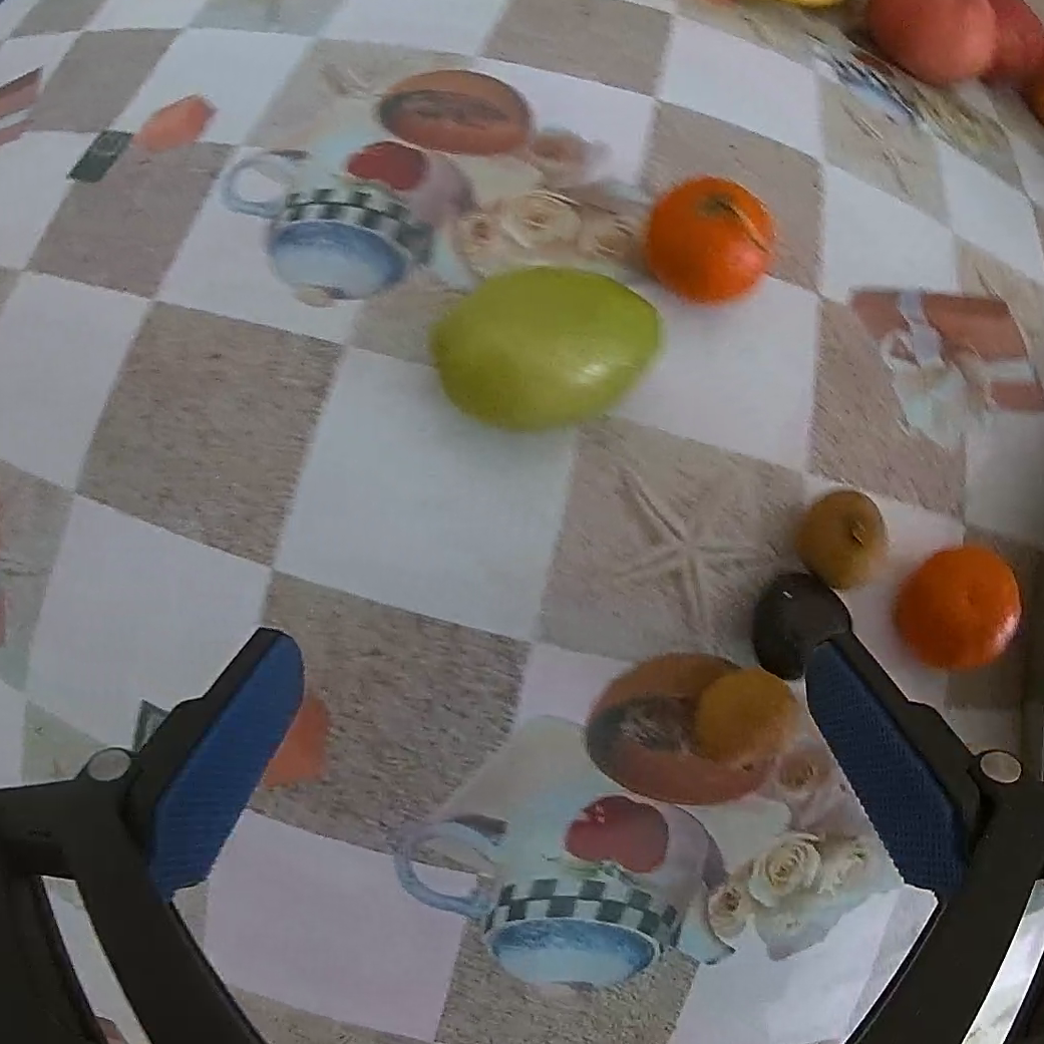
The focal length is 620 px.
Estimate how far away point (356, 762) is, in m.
0.13
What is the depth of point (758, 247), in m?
0.15
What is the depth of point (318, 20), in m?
0.19
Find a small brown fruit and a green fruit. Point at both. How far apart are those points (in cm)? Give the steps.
Small brown fruit: pixel (838, 534), depth ≈ 14.2 cm
Green fruit: pixel (538, 348), depth ≈ 12.9 cm
Gap across the image ≈ 8.6 cm
Depth gap = 14.2 - 12.9 = 1.3 cm
Distance = √(gap across the image² + depth gap²) = √(8.6² + 1.3²) = 8.7 cm
